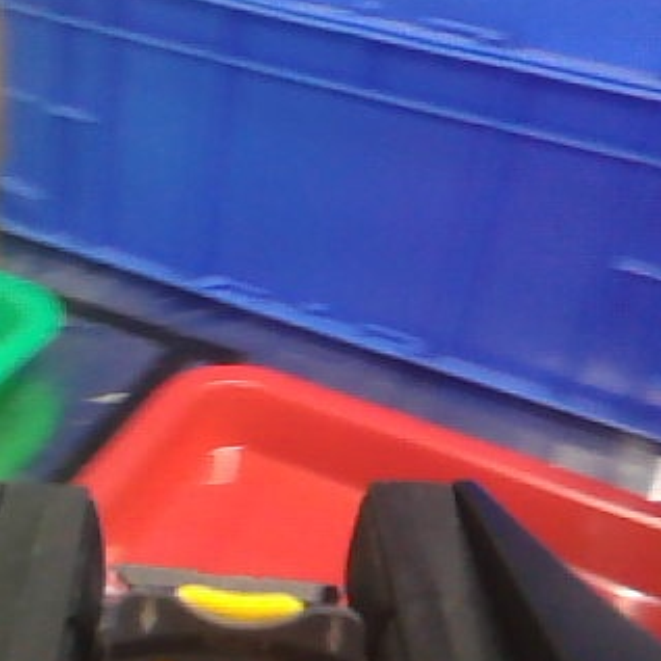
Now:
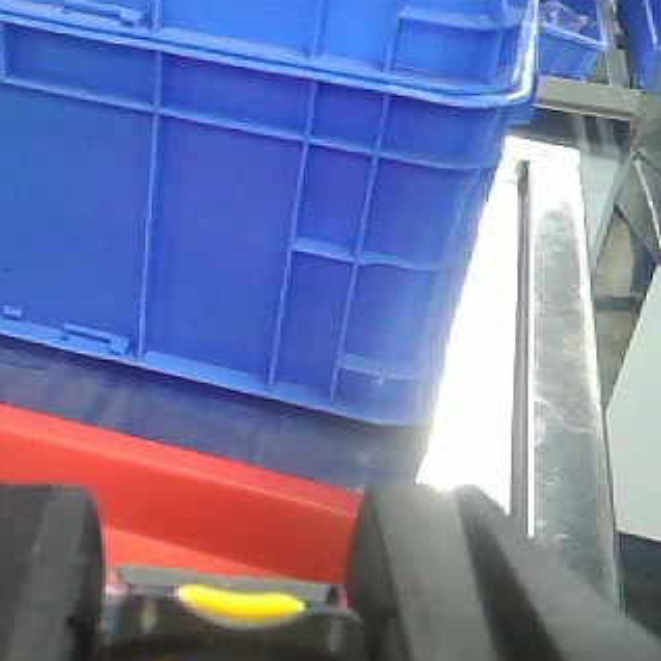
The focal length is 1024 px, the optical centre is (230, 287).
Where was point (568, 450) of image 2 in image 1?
out of view
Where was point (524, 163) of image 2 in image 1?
out of view
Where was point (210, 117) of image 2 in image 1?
[556, 135]
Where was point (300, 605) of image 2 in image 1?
on the gripper
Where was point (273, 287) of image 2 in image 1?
[590, 304]
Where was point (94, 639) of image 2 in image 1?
on the gripper
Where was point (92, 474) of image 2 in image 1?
[427, 458]
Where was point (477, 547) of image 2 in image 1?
on the gripper
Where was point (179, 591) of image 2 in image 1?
on the gripper
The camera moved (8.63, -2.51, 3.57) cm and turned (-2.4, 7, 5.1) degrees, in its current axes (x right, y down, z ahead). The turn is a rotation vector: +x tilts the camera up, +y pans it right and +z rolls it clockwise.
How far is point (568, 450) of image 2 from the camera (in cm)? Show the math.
Same point in image 1: out of view, so can't triangulate
Estimated depth: about 44.0 cm
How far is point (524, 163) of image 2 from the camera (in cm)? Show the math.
Same point in image 1: out of view, so can't triangulate
Estimated depth: about 72.9 cm
